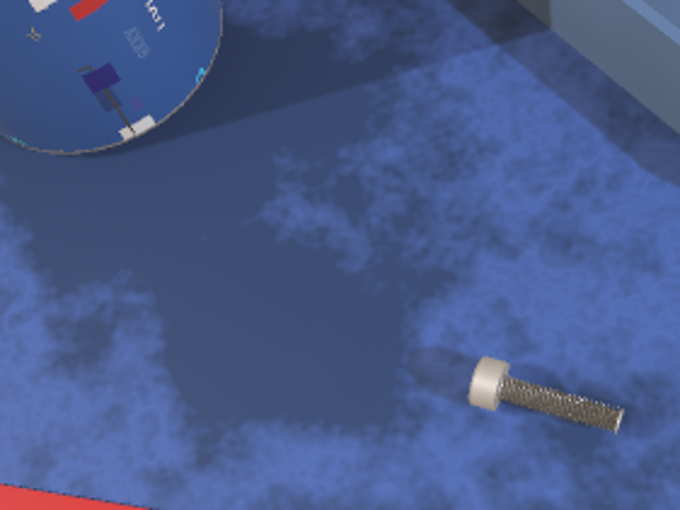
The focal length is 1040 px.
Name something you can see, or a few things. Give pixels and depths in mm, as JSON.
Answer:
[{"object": "bolt", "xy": [536, 397], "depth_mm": 226}]

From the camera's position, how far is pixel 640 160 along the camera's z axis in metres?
0.26

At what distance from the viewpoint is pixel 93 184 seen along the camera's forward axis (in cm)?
28.4

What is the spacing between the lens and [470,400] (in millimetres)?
229

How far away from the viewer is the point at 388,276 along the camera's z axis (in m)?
0.26

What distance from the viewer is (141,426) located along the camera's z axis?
0.819ft

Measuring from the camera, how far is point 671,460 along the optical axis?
221 mm

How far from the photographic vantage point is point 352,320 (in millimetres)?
252
